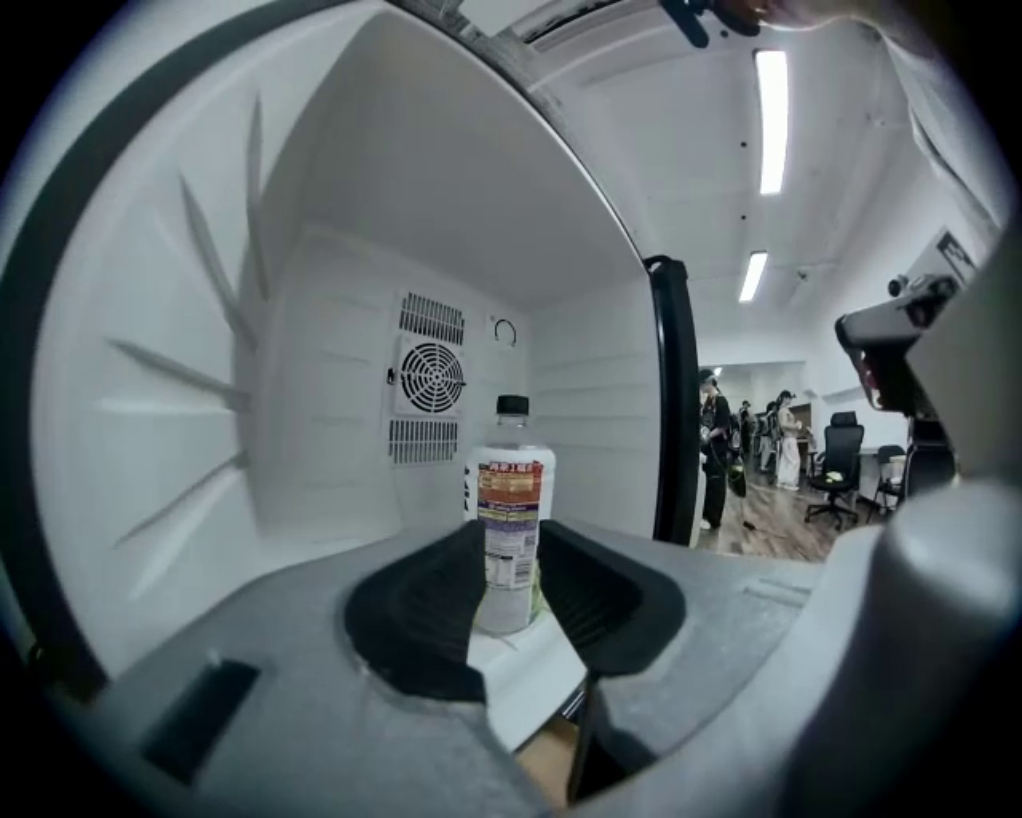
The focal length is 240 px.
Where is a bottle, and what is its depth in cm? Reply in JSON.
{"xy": [508, 473], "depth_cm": 18.2}
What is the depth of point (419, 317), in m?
0.27
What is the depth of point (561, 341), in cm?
35.7
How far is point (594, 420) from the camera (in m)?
0.32
